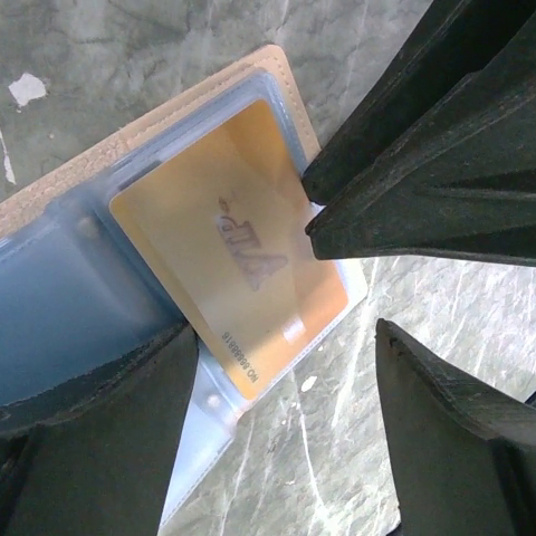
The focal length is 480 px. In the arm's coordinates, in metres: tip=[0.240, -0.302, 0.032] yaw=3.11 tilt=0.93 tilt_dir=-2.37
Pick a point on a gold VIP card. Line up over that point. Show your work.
Gold VIP card: pixel (212, 214)
Going straight down, the gripper lands at: (256, 316)
Error right in the image: about -0.015 m
Error up in the image: about 0.035 m
Image right, in the arm's axes = (cos(yaw), sin(yaw)) = (cos(3.11), sin(3.11)) = (-1.000, 0.032)
Image up, in the arm's axes = (-sin(yaw), cos(yaw)) = (-0.032, -1.000)
Move = error right * image right + error up * image up = -0.015 * (-1.000, 0.032) + 0.035 * (-0.032, -1.000) = (0.014, -0.035) m
Target = tip + move = (0.240, -0.302) + (0.014, -0.035) = (0.254, -0.337) m
Distance to move = sqrt(0.014^2 + (-0.035)^2) = 0.038 m
Already lined up (within 0.02 m)? 0.038 >= 0.02, so no
